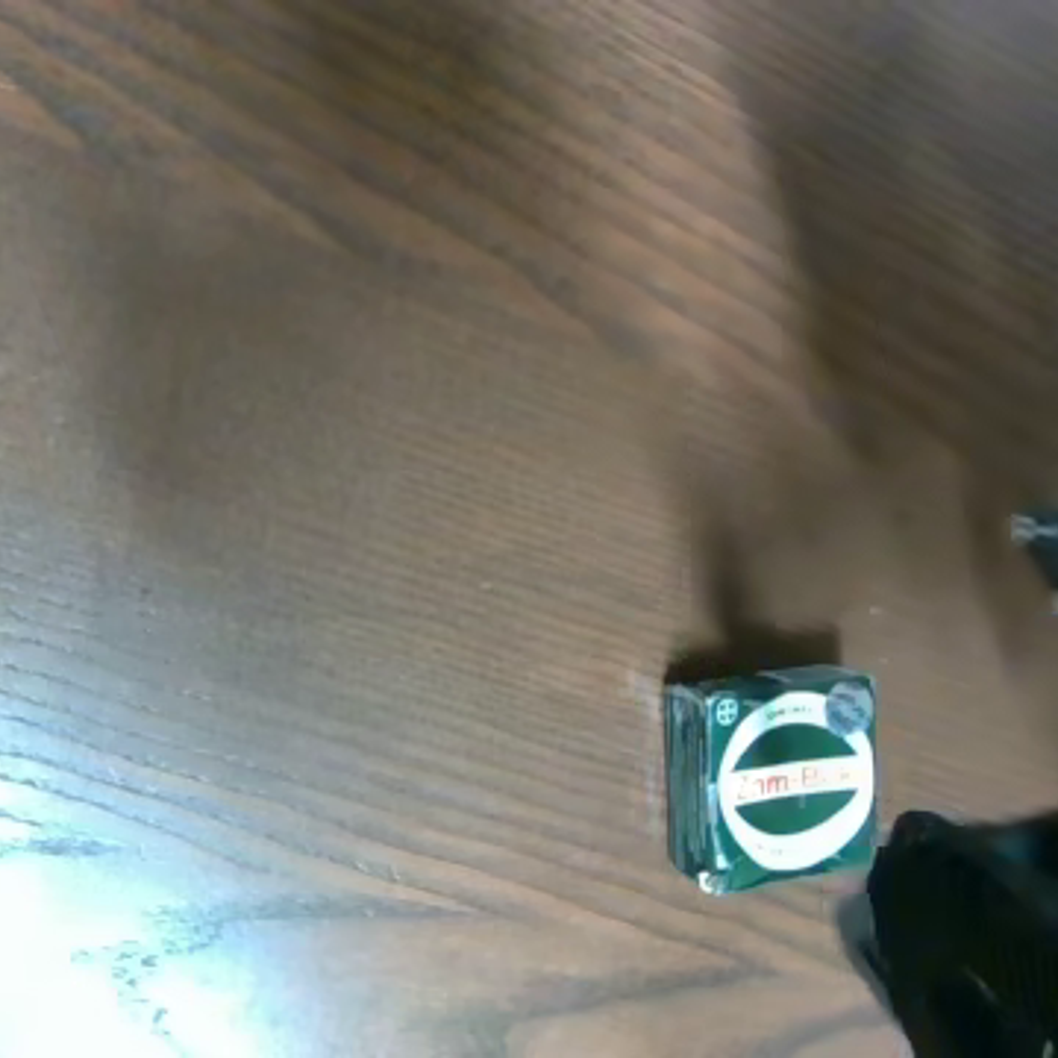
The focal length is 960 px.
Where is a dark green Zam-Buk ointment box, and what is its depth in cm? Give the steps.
Position in the image: (774, 730)
Endpoints: (768, 673), (778, 881)
Size in the image = √((778 - 768)² + (881 - 673)²) = 208 px
Real size ≈ 6.4 cm
Depth = focal length × real size / size in the image = 960 × 6.4 / 208 = 29.5 cm
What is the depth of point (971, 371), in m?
0.345
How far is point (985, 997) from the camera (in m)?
0.078
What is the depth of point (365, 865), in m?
0.281
